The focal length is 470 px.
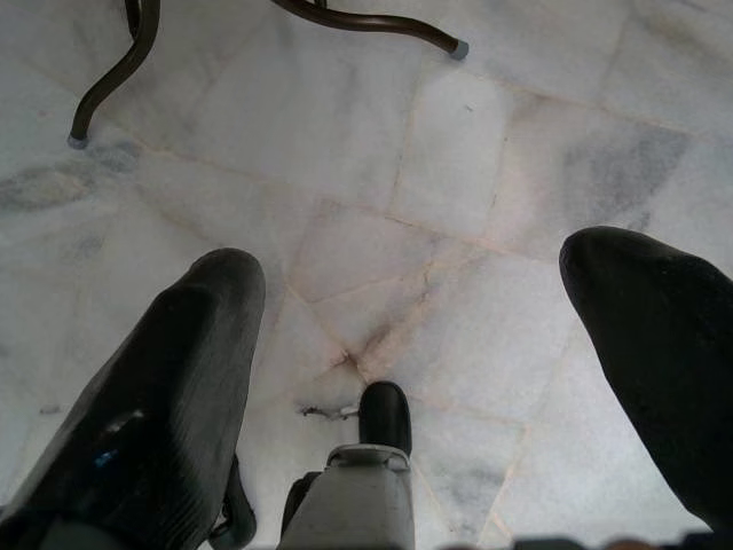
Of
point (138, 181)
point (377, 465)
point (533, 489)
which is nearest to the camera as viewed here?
point (377, 465)

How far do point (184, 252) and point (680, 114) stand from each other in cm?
77.8

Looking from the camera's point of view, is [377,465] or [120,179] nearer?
[377,465]

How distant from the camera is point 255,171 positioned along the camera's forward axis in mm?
719

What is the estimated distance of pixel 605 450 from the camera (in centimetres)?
62.6

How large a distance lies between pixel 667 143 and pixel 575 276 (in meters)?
0.733

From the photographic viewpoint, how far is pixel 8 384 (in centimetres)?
70.8

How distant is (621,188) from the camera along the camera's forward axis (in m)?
0.675

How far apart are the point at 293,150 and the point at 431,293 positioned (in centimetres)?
30.7

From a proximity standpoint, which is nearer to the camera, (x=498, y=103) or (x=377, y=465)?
(x=377, y=465)

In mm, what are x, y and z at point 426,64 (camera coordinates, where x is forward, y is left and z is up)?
(722, -94, 328)

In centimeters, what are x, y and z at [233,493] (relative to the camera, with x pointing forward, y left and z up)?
(63.4, 18.4, -30.3)

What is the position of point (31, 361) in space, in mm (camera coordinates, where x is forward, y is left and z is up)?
(709, 517, -136)

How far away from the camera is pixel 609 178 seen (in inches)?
26.69

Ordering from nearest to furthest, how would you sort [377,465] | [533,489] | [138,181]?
[377,465] → [533,489] → [138,181]

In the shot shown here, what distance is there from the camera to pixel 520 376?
0.644 m

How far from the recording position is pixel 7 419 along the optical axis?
2.303 ft

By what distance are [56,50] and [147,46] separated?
1.160 feet

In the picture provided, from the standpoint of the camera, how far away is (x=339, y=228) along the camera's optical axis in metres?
0.692

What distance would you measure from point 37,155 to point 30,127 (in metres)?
0.058

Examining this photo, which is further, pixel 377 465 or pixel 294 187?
pixel 294 187

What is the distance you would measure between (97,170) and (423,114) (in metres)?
0.534

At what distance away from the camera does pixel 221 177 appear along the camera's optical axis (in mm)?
723
